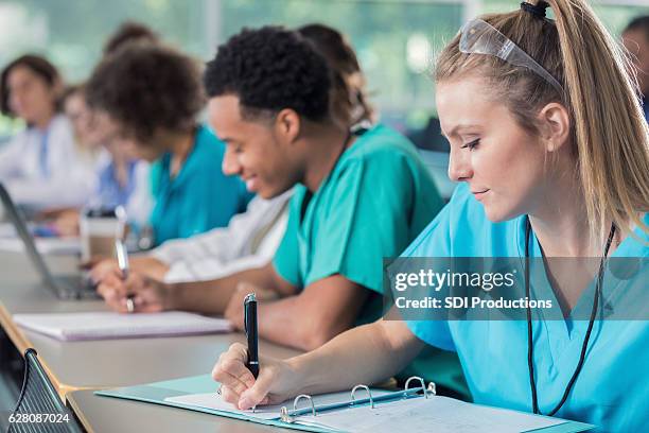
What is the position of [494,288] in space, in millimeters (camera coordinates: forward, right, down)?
(1487, 249, 105)

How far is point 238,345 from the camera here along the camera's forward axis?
134 cm

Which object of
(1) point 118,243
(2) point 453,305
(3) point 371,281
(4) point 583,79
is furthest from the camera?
(1) point 118,243

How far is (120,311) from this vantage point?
2.09m

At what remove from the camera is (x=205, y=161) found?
308cm

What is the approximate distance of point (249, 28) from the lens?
2.12m

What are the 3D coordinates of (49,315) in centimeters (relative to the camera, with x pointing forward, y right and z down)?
(203, -55, 20)

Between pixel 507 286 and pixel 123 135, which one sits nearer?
pixel 507 286

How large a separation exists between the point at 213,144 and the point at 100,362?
1.55 meters

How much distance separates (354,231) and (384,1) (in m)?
4.76

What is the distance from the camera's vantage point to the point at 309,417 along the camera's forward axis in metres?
1.26

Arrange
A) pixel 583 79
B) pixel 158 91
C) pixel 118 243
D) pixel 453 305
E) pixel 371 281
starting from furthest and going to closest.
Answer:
pixel 158 91
pixel 118 243
pixel 371 281
pixel 453 305
pixel 583 79

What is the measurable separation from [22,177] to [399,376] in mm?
4001

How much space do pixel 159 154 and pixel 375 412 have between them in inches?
78.2

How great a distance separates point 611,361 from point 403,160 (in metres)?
0.75

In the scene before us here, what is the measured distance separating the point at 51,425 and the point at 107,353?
41 centimetres

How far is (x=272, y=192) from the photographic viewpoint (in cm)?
199

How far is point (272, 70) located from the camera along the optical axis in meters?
1.96

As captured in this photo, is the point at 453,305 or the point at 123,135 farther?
the point at 123,135

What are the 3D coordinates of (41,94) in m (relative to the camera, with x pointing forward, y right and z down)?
(5.35, -1.49, -0.64)

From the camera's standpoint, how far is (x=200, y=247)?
2.75 metres

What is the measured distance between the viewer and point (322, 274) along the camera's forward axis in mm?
1837
